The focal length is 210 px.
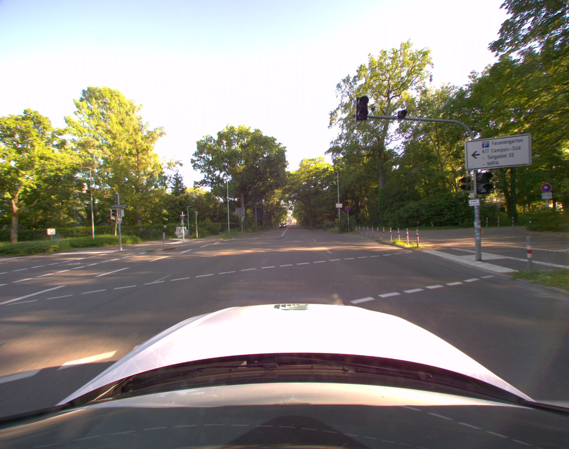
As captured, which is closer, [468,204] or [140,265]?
[140,265]

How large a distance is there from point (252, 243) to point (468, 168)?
13.9 metres

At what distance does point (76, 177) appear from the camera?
23680 millimetres

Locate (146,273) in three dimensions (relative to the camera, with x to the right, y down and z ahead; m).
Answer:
(-5.25, 1.85, 7.88)

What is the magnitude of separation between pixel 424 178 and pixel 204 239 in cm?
3107

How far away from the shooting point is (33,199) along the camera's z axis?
25.5 meters

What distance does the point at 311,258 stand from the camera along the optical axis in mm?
9152

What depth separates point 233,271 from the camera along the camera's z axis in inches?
285

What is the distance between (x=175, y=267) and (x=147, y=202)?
28045 mm

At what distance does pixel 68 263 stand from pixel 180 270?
8.91 metres

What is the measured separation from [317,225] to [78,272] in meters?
39.5

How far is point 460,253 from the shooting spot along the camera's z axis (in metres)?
8.86

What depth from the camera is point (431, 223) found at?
24245 mm

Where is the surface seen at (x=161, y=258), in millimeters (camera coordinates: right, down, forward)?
(-7016, 1931, 11739)

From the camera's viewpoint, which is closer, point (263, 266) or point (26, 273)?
point (263, 266)

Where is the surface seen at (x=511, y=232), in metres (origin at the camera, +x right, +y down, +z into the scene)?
(16.16, 0.65, 15.45)

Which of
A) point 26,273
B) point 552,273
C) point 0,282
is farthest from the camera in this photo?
point 26,273

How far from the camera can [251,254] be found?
10971 millimetres

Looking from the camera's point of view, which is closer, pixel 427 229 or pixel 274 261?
pixel 274 261

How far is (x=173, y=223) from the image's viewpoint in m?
34.1

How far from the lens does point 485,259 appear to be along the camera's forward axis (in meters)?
7.61

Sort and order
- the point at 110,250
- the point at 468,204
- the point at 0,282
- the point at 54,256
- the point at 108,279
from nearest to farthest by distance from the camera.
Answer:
the point at 108,279
the point at 0,282
the point at 54,256
the point at 110,250
the point at 468,204

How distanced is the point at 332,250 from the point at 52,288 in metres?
10.8
